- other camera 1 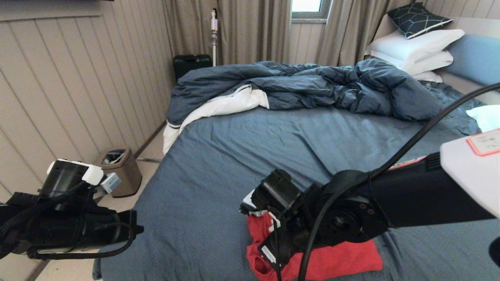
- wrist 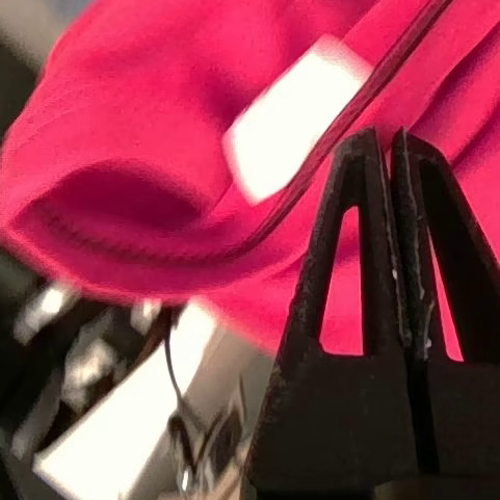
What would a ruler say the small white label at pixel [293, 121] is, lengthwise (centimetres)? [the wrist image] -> 3.6
